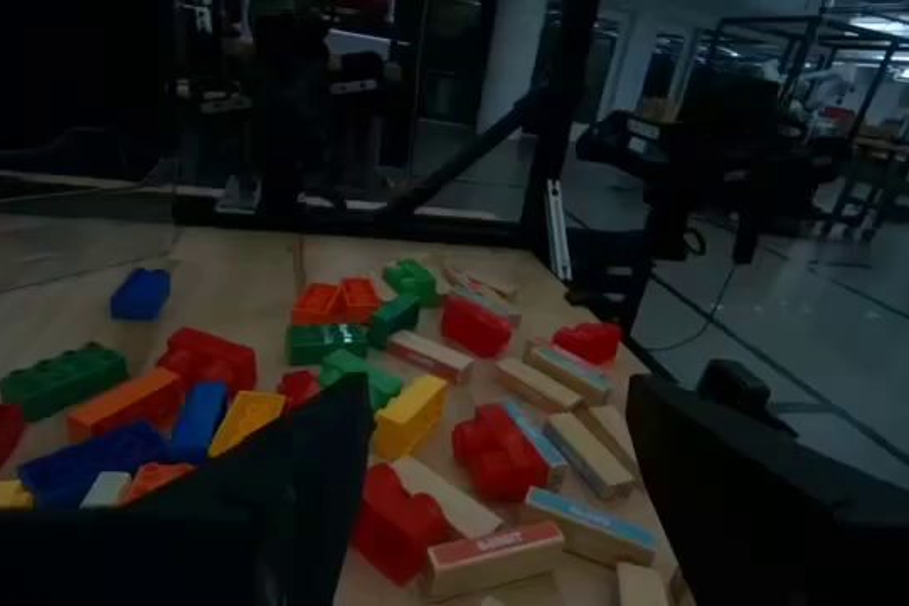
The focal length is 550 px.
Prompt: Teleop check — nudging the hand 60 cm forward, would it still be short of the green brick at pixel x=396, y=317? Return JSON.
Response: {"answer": false}

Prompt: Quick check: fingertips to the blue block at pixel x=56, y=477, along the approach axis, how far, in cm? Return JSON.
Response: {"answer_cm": 14.5}

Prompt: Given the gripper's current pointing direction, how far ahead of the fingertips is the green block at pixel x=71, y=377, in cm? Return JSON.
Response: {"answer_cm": 22.6}

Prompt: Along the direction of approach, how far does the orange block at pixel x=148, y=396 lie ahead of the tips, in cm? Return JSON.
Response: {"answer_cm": 21.9}

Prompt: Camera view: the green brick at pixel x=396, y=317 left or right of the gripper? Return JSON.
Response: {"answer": "left"}

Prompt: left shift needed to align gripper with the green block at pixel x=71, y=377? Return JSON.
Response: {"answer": true}

